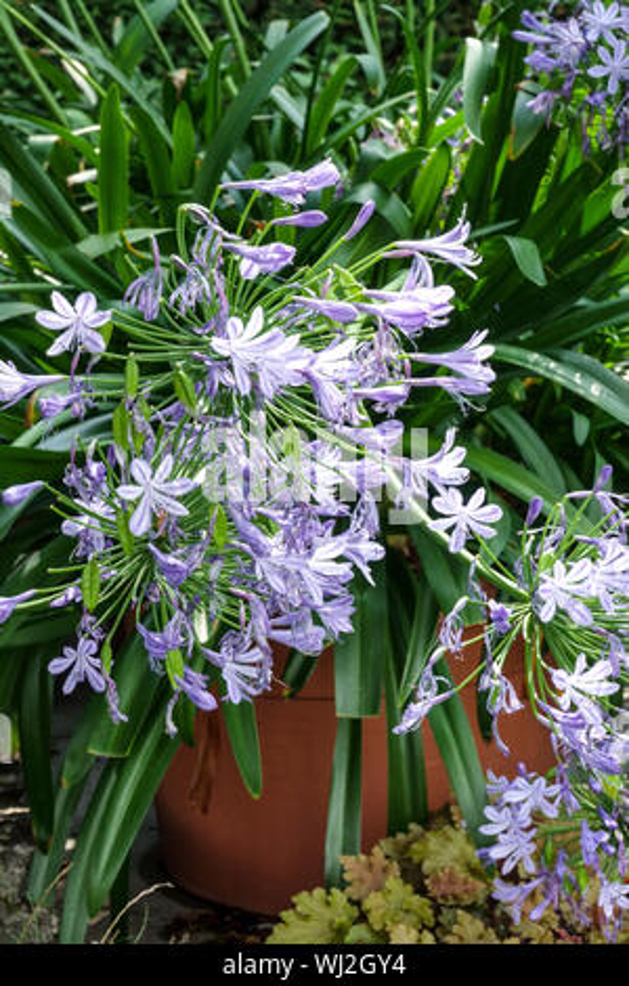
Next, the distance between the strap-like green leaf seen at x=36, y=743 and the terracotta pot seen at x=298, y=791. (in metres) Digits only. 0.24
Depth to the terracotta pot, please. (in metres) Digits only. 1.55
